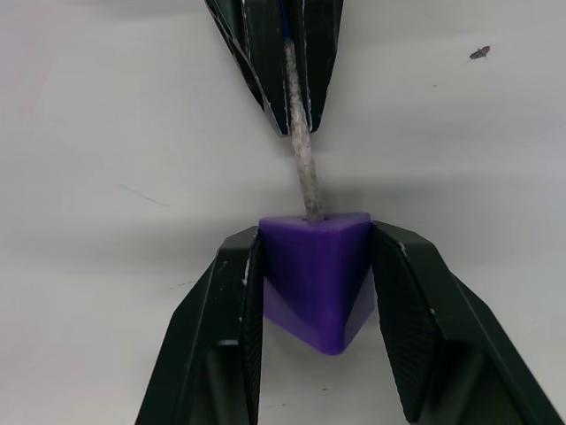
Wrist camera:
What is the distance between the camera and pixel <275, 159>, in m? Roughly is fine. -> 0.11
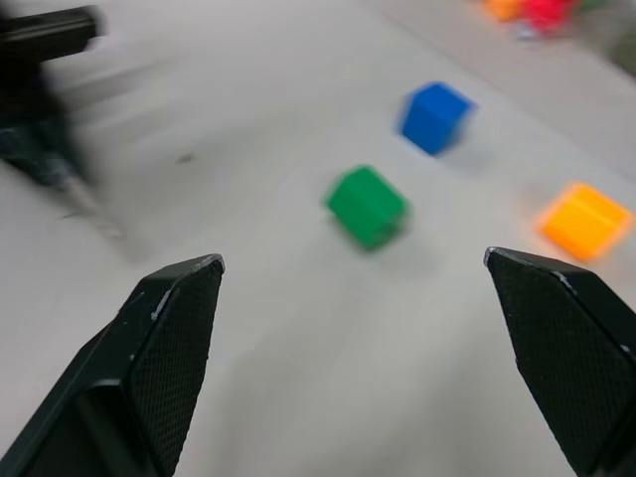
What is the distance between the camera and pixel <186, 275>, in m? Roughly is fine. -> 0.08
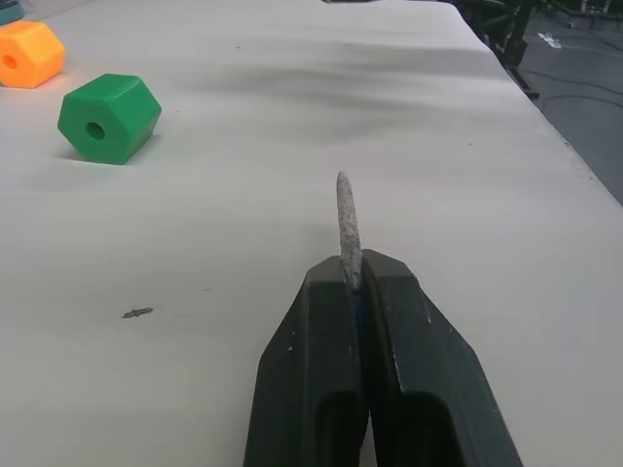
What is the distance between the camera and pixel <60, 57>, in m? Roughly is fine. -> 0.24
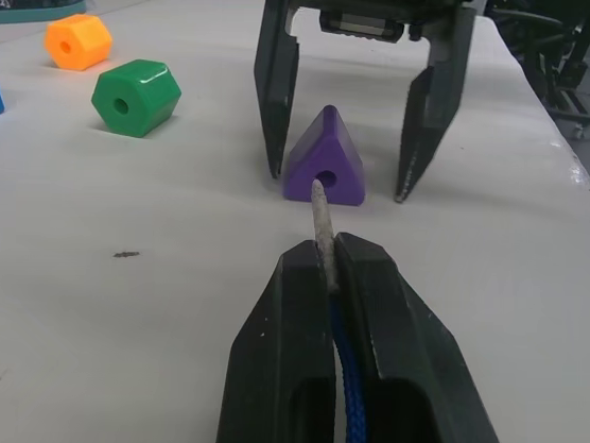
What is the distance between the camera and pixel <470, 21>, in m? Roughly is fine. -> 0.15
